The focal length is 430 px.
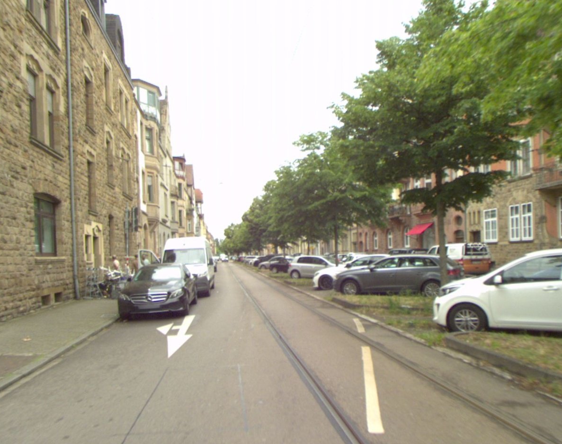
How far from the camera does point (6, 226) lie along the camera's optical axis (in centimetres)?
1049

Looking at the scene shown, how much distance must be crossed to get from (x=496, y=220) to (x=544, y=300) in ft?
72.1

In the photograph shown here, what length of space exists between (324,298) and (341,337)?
23.4 ft

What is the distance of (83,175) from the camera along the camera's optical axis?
1629 cm

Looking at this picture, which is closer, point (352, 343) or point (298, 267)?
point (352, 343)

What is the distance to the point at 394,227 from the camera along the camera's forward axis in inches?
1668

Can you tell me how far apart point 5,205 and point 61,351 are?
4.72m

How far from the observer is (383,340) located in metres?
8.04

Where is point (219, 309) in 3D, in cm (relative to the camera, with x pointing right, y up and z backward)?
(-200, -283, -1363)

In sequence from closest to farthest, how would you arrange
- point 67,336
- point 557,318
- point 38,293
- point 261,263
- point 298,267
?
point 557,318
point 67,336
point 38,293
point 298,267
point 261,263

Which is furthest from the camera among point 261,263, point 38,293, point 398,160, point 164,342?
point 261,263

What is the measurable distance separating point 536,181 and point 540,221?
2173 millimetres

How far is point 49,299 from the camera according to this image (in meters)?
12.8

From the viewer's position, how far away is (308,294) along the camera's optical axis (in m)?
17.3

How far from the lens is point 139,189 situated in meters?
28.7

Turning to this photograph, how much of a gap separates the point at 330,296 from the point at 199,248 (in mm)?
5933

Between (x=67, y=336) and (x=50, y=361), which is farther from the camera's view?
(x=67, y=336)

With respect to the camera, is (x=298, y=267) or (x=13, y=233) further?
(x=298, y=267)

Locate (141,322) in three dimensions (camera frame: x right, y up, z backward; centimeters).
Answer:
(-382, -275, -1143)

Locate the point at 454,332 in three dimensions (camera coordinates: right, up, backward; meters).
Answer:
(3.00, -1.93, -7.50)

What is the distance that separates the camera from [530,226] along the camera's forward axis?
2408cm

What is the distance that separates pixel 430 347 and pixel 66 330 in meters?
8.09

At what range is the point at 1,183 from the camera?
10.5m
